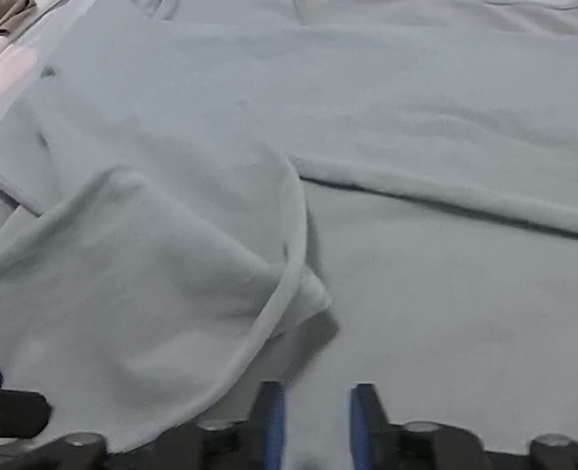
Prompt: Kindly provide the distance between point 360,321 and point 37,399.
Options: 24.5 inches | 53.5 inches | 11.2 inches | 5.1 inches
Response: 5.1 inches

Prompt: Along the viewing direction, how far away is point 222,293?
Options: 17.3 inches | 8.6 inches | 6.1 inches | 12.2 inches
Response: 8.6 inches

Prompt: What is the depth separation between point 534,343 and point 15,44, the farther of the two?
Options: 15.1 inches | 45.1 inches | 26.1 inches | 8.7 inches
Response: 8.7 inches

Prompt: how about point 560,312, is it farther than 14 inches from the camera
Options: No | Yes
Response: No

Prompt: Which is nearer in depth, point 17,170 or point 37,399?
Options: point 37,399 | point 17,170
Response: point 37,399

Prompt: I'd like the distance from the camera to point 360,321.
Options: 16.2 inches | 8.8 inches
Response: 8.8 inches

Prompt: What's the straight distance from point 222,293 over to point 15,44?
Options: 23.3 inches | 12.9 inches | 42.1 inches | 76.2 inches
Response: 12.9 inches

